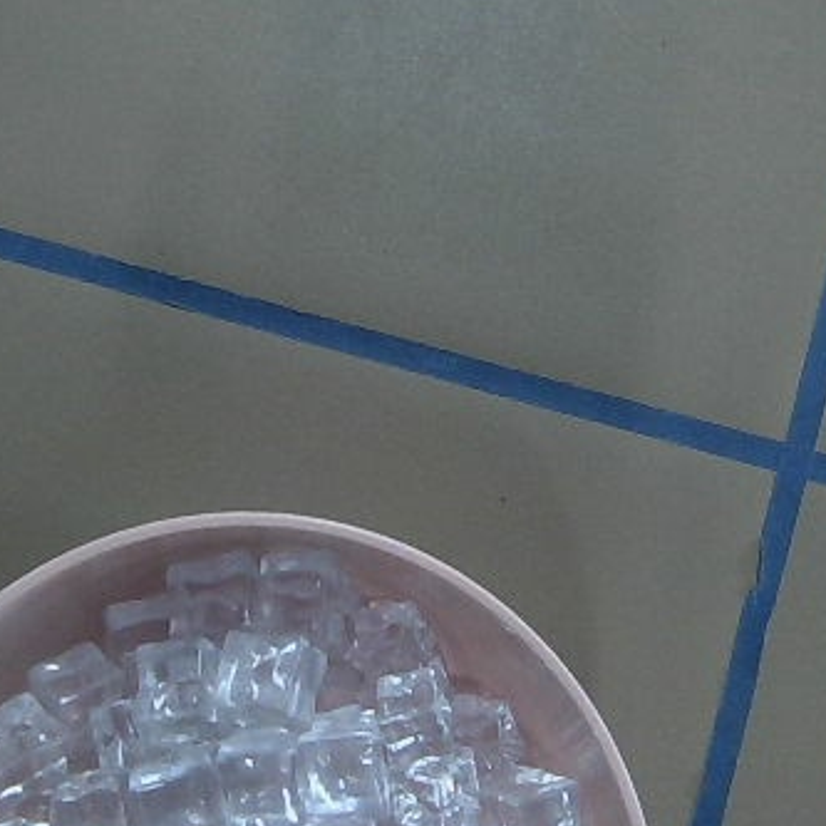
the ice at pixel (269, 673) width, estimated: 0.028 m.
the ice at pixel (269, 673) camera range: 0.315 m.
